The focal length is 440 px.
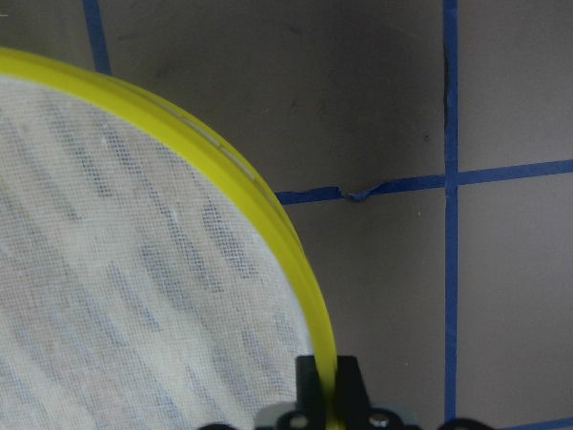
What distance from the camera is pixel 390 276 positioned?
34.8cm

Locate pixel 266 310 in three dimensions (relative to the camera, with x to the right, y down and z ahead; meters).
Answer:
(-0.007, 0.034, 0.159)

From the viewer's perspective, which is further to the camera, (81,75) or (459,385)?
(459,385)

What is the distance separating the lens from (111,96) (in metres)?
0.100

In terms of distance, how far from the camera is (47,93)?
14.2cm

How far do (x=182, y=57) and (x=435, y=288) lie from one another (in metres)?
0.256

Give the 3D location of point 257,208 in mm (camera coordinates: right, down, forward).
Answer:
(-7, -2, 113)

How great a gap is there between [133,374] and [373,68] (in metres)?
0.244

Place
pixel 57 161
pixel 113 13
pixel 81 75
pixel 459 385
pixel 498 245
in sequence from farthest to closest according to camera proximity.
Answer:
pixel 459 385
pixel 498 245
pixel 113 13
pixel 57 161
pixel 81 75

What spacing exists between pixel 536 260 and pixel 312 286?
0.957 ft

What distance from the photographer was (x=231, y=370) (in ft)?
0.556

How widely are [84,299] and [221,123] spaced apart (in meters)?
0.175

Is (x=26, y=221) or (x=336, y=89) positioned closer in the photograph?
(x=26, y=221)

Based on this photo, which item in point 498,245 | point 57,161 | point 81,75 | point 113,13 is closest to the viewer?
point 81,75

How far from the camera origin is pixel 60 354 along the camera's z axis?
0.567 ft

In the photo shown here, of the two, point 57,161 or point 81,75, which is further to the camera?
point 57,161

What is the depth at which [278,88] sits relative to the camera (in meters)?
0.307

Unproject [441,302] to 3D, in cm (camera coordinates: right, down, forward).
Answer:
(12.6, 7.1, 35.7)

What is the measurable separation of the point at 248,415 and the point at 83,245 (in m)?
0.088

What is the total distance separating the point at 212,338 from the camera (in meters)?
0.168

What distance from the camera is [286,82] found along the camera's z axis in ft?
1.006

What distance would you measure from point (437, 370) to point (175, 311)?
283 millimetres

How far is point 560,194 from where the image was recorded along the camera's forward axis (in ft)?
1.112
